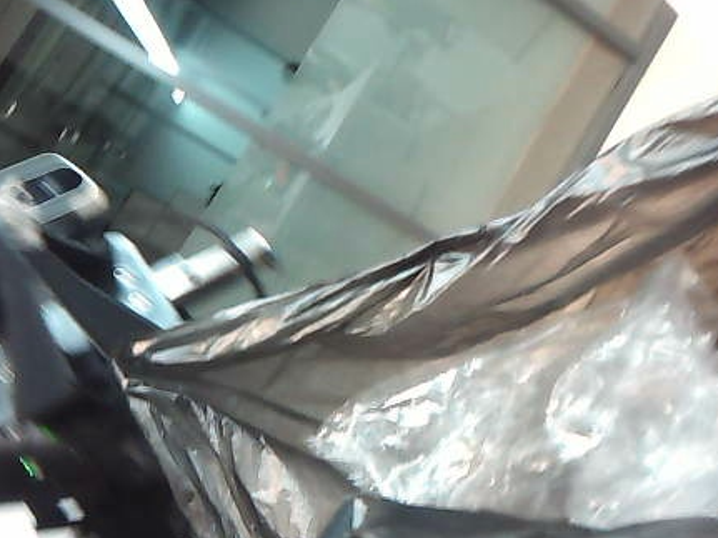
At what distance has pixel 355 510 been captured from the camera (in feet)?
0.306

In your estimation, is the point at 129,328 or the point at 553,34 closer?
the point at 129,328

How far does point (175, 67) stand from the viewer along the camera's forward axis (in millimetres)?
2913

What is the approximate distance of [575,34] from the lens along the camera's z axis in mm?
2874

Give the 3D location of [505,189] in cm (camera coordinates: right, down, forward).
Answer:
(57.3, -31.2, 291.6)

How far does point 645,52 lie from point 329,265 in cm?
150.3

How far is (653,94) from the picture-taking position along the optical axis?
2.721 m

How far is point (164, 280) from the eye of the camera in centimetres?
33.4

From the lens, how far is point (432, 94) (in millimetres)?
2838

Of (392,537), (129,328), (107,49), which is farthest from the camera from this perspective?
(107,49)

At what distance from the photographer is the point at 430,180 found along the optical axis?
113.24 inches

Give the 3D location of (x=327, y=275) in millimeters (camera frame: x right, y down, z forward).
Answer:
(-118, 24, 2873)

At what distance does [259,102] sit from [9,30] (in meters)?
1.089

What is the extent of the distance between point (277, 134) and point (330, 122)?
0.200 metres

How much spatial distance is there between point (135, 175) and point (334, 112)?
85.7 centimetres

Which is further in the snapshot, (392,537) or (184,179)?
(184,179)

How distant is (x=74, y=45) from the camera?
9.985ft
